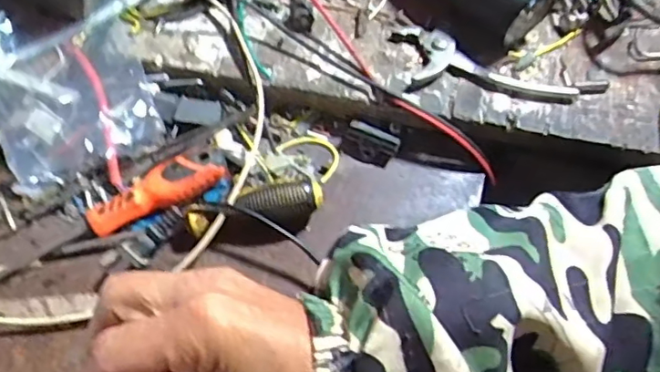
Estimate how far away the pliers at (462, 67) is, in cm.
38.5
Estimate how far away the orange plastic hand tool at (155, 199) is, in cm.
36.6
